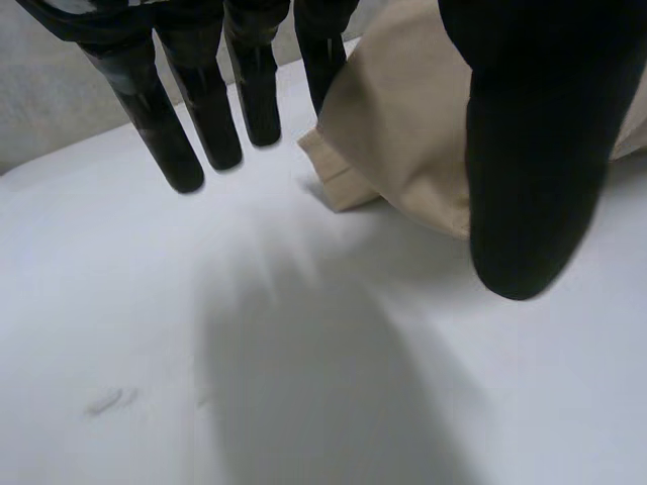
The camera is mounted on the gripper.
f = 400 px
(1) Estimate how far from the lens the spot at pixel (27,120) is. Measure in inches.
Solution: 23.8 inches.
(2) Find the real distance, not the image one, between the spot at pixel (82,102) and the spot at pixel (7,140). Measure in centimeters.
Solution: 13.0 centimeters.
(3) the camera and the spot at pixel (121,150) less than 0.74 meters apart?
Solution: Yes.
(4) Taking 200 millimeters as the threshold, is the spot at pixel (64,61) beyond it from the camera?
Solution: Yes.
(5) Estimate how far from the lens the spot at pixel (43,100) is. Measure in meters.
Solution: 0.598 meters.
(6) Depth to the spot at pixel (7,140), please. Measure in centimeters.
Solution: 61.2 centimeters.
